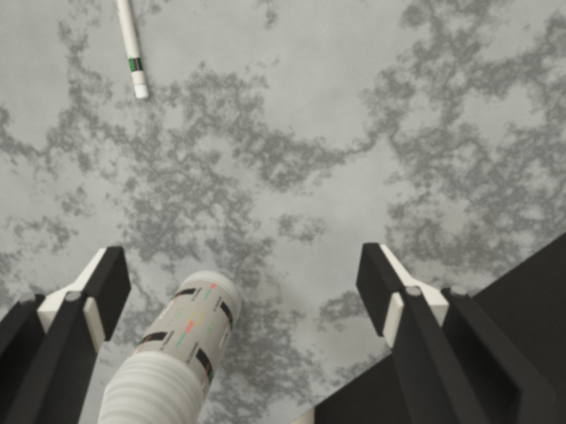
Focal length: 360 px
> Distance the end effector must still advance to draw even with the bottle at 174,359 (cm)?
1.1 cm.
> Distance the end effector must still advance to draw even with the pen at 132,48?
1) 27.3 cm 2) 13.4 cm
2)
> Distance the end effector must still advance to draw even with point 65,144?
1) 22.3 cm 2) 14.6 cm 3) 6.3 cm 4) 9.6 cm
2)
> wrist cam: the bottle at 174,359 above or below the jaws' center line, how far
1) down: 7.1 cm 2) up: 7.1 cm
1)
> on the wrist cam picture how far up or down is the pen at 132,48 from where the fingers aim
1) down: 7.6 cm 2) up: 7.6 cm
2)
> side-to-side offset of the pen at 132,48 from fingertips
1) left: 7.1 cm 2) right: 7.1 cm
1)
